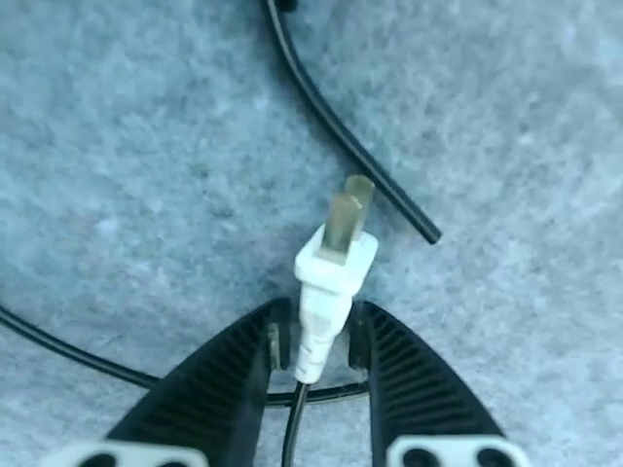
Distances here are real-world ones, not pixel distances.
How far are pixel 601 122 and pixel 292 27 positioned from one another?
0.068 meters

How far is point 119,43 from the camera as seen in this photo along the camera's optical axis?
8.8 cm

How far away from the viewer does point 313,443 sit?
0.462ft

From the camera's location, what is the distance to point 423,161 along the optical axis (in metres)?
0.099

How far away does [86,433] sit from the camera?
0.141 m

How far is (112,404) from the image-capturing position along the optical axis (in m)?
0.134

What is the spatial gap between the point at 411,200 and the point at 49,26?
83 millimetres

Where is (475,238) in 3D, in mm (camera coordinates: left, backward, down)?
(-38, -107, 1)

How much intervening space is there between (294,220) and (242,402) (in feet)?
0.138

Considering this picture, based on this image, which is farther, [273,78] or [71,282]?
[71,282]

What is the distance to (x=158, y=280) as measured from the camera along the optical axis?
113 mm

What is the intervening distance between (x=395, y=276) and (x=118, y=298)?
7.3 centimetres

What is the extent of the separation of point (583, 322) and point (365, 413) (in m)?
0.067

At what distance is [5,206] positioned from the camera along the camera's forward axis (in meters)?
0.104

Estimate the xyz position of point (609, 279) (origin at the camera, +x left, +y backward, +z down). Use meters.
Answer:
(-0.073, -0.111, 0.011)

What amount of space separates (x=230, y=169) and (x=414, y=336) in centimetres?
5.8

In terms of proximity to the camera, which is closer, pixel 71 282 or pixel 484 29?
pixel 484 29

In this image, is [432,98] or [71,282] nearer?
[432,98]

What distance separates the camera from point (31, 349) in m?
0.125

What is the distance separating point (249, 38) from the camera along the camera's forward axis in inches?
3.44

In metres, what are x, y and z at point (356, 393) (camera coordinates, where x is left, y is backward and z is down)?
(-0.010, -0.129, 0.047)
